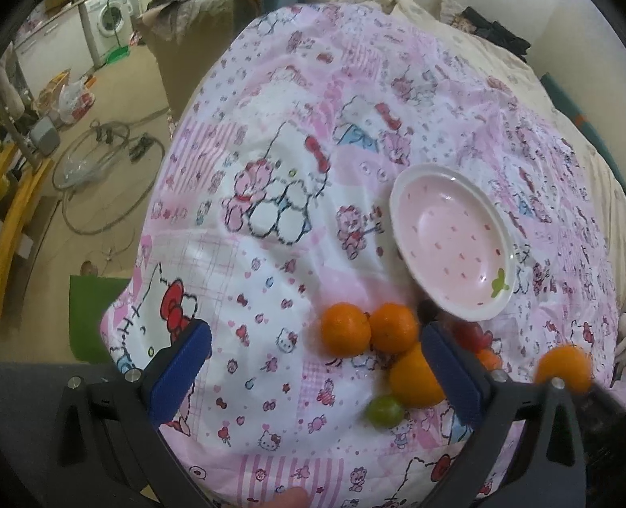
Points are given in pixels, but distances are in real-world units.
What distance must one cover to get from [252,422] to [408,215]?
253 mm

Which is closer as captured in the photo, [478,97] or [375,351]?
[375,351]

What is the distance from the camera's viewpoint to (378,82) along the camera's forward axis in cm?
36.7

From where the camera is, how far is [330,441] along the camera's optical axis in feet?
0.524

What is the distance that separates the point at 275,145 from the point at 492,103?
1.796ft

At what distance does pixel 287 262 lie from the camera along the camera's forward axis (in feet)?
0.675

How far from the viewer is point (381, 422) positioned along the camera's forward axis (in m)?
0.163

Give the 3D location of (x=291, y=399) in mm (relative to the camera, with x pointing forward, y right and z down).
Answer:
(165, -16, 110)

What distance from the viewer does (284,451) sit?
147 millimetres

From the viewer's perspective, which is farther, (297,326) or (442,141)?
(442,141)

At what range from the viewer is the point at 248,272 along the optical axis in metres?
0.195

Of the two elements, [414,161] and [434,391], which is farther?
[414,161]

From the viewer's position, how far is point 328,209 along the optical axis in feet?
0.764

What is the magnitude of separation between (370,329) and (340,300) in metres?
0.037

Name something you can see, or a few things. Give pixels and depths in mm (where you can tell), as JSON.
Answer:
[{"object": "pink Hello Kitty cloth", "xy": [252, 218], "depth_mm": 206}, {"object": "green mat", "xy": [97, 312]}, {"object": "washing machine", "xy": [109, 13]}, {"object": "pink plate", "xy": [446, 242], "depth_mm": 267}]

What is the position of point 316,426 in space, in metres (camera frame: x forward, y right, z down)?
(0.160, 0.002, 0.135)

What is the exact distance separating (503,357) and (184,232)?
380 mm

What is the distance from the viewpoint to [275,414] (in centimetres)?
15.6
